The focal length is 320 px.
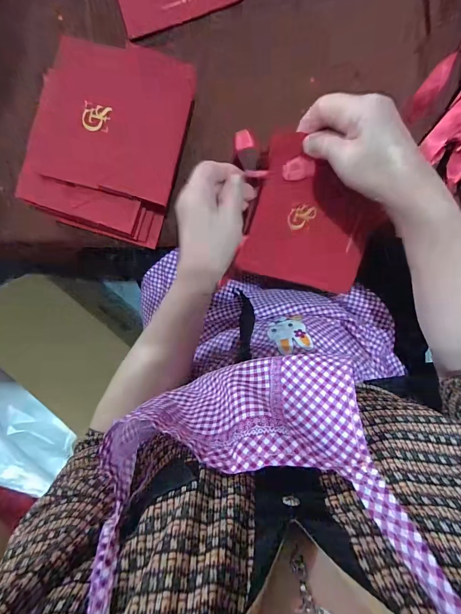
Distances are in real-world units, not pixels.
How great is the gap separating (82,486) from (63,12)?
1.686 ft

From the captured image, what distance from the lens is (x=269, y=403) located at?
22.6cm

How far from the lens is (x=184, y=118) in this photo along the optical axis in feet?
1.066

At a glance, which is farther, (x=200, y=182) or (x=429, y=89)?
(x=429, y=89)

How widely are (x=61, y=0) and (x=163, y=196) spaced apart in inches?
11.41

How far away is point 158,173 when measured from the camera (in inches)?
13.03

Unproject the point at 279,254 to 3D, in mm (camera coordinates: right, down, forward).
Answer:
(55, -59, 357)

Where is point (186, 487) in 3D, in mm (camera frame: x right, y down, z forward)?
(-26, 106, 187)

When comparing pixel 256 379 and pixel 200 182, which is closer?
pixel 256 379

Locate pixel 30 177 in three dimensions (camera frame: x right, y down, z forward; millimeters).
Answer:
(-210, -136, 333)

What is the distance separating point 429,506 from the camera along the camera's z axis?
17.4 cm

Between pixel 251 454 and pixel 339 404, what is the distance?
0.225ft

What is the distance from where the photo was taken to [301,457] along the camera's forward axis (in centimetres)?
18.6

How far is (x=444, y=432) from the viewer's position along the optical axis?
0.224 meters

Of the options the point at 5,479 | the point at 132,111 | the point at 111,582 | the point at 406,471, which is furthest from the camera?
the point at 5,479

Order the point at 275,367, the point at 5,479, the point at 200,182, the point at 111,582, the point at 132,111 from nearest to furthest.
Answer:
the point at 111,582 < the point at 275,367 < the point at 200,182 < the point at 132,111 < the point at 5,479

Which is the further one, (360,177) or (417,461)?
(360,177)

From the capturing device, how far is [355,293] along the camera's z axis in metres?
0.409

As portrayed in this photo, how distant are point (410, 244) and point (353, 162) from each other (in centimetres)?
9.3

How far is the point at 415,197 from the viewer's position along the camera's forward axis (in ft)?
0.823

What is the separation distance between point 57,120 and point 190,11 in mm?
204

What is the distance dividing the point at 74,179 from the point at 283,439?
1.042ft

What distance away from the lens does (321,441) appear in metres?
0.203
